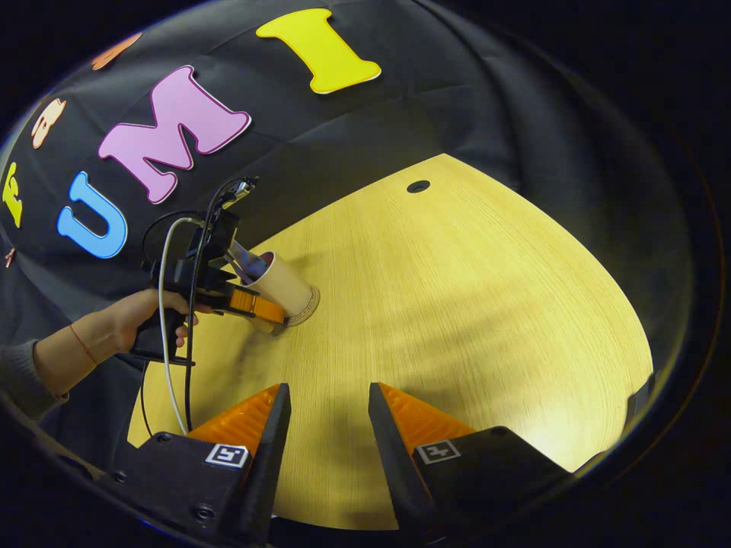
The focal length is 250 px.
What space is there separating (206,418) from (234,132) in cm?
66.2

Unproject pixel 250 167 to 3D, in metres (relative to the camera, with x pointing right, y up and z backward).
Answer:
(-0.259, 0.293, -0.484)

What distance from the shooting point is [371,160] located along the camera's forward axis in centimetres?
54.5

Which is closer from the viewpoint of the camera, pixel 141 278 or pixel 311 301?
pixel 311 301

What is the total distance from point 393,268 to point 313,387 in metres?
0.212

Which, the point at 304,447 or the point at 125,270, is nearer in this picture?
the point at 304,447

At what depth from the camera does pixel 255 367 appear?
331 millimetres

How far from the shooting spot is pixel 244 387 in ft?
1.011

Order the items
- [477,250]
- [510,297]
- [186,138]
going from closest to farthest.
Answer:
[510,297] < [477,250] < [186,138]

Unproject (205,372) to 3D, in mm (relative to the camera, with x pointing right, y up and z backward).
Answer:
(-308, -225, -374)

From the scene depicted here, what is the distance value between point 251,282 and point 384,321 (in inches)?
7.64

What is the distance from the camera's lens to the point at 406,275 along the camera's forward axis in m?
0.330

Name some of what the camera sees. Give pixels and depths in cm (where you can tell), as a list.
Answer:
- cable (164, 342)
- cup (285, 283): 33.9 cm
- round pale coaster (309, 306): 37.2 cm
- light wooden table (483, 304): 24.8 cm

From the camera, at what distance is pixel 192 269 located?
0.693ft

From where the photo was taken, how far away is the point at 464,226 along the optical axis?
34.3 centimetres

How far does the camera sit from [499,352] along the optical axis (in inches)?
7.95

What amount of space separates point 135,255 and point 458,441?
936 mm

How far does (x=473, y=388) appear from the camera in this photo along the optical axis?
190 millimetres
